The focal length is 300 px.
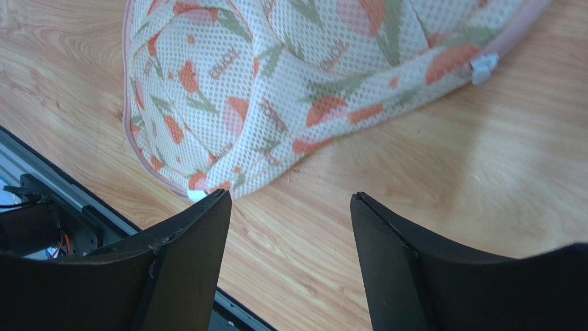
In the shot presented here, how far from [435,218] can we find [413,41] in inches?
4.03

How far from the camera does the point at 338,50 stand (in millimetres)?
165

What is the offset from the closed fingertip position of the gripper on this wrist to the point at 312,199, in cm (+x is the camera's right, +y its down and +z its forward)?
(1.7, 0.8, 6.8)

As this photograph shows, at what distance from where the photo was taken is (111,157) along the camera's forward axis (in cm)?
33.6

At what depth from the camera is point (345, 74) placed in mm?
167

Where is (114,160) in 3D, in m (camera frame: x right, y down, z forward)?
(-0.199, -0.005, 0.332)

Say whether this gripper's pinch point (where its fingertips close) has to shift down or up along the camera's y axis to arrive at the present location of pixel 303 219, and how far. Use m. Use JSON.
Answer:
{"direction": "down", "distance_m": 0.024}

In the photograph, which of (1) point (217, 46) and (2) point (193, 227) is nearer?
(2) point (193, 227)

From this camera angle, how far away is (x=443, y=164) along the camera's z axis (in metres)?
0.171

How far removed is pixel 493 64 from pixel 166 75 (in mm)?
195

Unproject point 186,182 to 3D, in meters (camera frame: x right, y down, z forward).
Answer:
(-0.084, 0.014, 0.239)

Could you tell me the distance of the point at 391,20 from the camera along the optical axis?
0.487 ft

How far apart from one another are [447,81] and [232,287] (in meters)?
0.243

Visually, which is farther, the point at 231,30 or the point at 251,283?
the point at 251,283

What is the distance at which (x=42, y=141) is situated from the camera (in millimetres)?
410

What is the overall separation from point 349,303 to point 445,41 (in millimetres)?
182

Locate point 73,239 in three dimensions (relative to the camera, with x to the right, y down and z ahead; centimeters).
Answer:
(-29.1, 10.0, 39.3)

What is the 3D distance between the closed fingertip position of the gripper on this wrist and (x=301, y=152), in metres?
0.047

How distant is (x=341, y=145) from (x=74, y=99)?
336 millimetres

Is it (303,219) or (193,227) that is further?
(303,219)

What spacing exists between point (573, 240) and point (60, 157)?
0.517 metres

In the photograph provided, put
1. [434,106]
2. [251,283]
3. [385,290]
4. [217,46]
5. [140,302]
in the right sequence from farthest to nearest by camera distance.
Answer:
[251,283] → [217,46] → [434,106] → [385,290] → [140,302]

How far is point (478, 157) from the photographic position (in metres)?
0.162

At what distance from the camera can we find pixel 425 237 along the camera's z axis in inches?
3.42

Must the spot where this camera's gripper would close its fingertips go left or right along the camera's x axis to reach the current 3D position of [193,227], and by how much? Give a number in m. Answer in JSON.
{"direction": "left", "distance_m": 0.032}

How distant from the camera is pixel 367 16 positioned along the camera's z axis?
15.5 centimetres

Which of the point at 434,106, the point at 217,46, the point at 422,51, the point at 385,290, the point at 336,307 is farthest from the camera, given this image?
the point at 336,307
